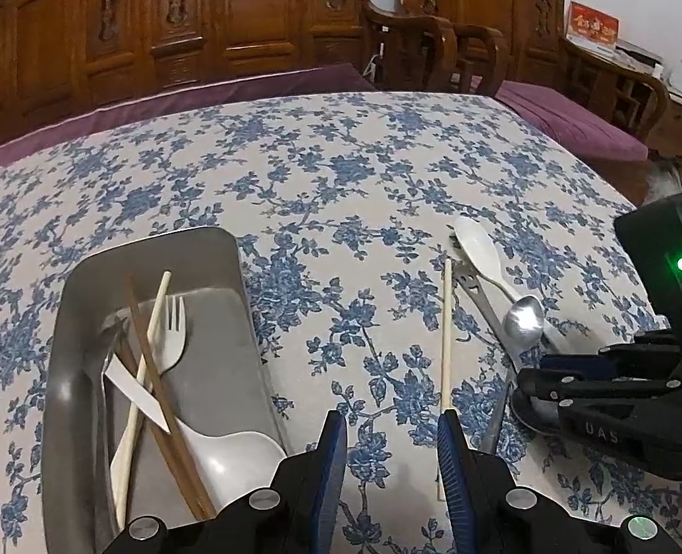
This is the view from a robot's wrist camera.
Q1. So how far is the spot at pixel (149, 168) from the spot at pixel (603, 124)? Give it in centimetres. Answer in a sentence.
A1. A string stretched from the spot at pixel (149, 168) to the spot at pixel (603, 124) would measure 123.6 centimetres.

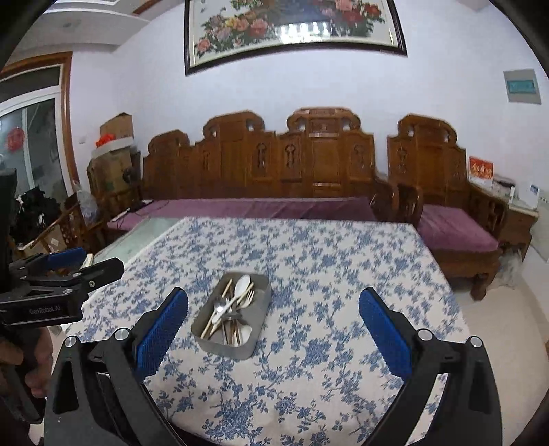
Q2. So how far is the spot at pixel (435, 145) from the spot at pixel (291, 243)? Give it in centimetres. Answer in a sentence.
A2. A string stretched from the spot at pixel (435, 145) to the spot at pixel (291, 243) would measure 135.2 centimetres.

